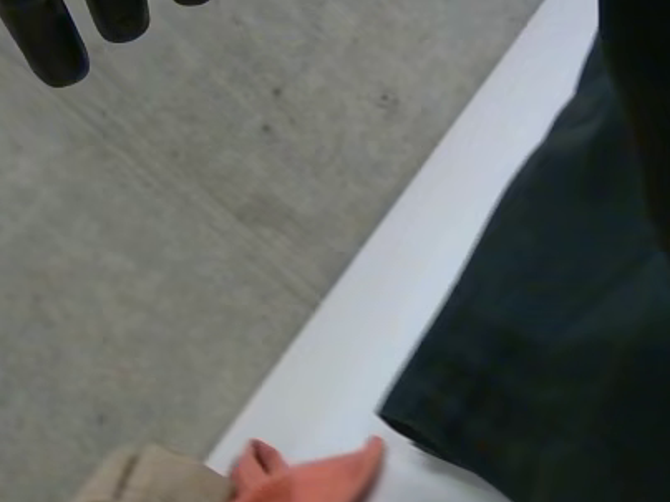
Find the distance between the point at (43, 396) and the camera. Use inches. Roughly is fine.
22
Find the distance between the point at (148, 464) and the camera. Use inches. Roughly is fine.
16
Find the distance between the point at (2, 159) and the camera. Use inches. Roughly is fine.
22
